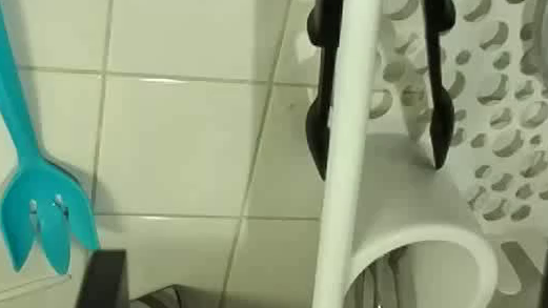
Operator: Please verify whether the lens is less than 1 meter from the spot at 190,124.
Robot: Yes
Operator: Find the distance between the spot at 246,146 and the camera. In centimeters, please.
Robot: 55.0 centimeters
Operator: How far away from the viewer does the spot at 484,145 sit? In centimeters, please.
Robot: 59.1 centimeters
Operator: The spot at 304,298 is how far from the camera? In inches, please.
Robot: 25.5 inches
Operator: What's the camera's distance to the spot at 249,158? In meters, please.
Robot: 0.555 meters
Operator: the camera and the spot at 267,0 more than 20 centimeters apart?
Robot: Yes
